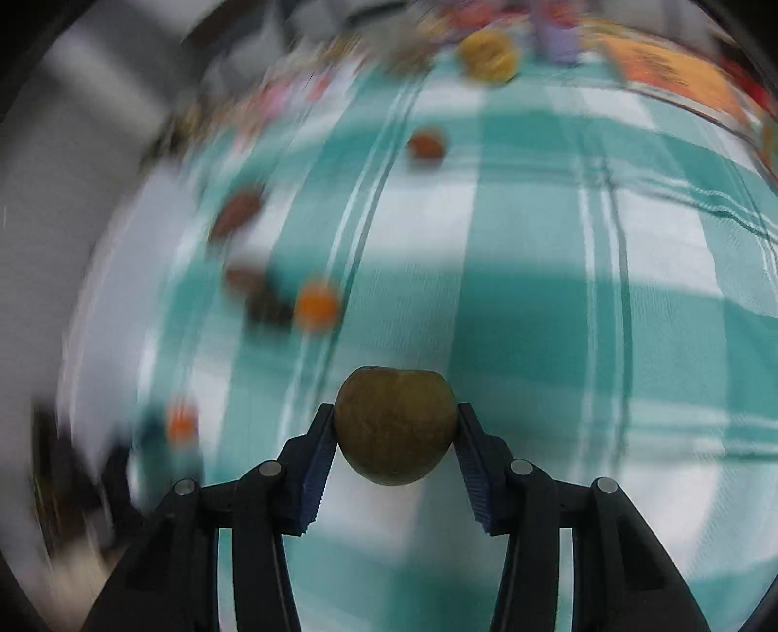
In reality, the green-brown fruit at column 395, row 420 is 4.3 cm wide.
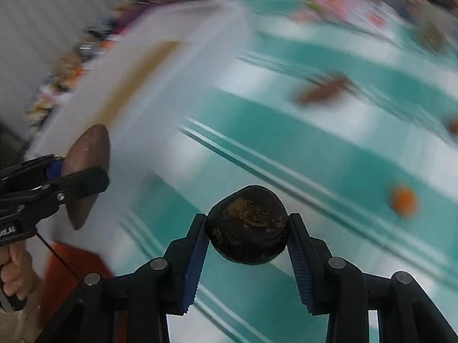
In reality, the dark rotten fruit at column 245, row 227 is 4.1 cm wide.
